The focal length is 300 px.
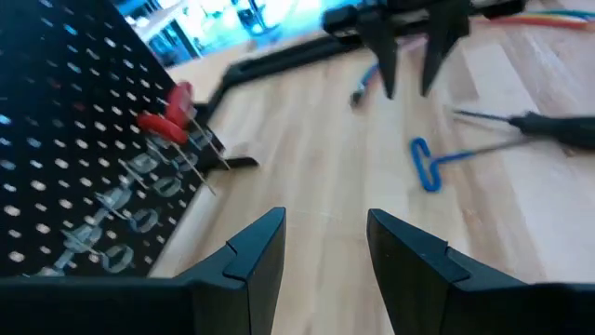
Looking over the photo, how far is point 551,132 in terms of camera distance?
27.1cm

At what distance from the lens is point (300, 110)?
49.8cm

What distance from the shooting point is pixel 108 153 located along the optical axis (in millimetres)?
299

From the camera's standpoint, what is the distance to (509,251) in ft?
0.75

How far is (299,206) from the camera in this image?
348 mm

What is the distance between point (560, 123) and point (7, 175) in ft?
1.52

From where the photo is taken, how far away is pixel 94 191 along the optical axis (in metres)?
0.28

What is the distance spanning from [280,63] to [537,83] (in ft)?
1.45

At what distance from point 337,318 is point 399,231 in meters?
0.19

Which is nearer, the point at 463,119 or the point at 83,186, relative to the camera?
the point at 83,186

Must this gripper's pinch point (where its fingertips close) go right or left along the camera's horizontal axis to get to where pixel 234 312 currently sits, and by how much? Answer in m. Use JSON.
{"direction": "left", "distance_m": 0.021}

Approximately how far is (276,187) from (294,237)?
0.09m

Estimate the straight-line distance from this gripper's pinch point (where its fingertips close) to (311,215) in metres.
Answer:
0.23

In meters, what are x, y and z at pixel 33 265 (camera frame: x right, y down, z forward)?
(-0.215, 0.077, 0.240)

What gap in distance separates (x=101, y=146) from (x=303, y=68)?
0.41 meters

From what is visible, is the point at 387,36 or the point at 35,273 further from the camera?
the point at 387,36

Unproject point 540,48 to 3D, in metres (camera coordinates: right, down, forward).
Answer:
(0.300, -0.151, 0.371)

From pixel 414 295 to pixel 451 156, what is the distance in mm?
273

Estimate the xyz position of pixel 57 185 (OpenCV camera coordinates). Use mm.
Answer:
(-212, 13, 259)

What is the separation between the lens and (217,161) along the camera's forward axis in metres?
0.43

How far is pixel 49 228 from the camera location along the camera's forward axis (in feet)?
0.83

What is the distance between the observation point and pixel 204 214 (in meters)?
0.41

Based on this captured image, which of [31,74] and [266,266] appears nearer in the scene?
[266,266]

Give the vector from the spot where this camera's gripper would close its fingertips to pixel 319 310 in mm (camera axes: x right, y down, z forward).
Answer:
(6, 100, 146)

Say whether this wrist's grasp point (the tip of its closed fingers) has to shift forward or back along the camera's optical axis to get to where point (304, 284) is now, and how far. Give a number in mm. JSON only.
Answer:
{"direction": "forward", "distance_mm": 169}

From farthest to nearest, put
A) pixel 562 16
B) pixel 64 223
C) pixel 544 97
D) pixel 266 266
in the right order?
pixel 562 16 > pixel 544 97 > pixel 64 223 > pixel 266 266

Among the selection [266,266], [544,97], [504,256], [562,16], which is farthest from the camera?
[562,16]
